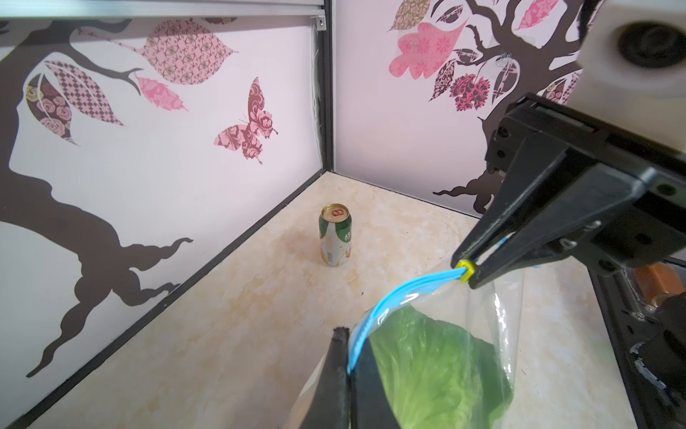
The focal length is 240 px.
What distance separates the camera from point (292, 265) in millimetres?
509

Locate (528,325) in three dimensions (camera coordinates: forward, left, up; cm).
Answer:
(41.9, -31.7, -19.8)

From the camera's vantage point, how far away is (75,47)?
0.29 m

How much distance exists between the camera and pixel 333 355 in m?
0.07

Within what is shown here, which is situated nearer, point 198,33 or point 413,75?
point 198,33

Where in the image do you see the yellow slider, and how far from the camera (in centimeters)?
[465, 269], 12.6 centimeters

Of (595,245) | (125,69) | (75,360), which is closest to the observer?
(595,245)

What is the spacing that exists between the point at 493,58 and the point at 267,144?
0.56 metres

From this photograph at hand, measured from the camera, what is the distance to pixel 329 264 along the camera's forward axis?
0.50 m

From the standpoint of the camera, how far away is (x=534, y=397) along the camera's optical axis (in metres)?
0.34

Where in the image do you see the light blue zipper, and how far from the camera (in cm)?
(408, 288), 10.5 cm

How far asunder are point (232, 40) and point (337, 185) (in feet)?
1.37

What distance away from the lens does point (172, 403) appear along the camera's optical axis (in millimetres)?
327

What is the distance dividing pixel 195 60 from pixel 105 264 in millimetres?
347

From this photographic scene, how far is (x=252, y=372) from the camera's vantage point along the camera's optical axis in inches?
14.02

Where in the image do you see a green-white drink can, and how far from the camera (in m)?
(335, 236), 0.453 m

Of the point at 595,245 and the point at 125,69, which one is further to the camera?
the point at 125,69

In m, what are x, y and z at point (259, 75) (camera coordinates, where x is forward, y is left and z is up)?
(0.547, 0.200, 0.275)

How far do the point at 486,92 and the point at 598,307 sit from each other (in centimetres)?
45.9

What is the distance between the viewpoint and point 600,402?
33.6 centimetres
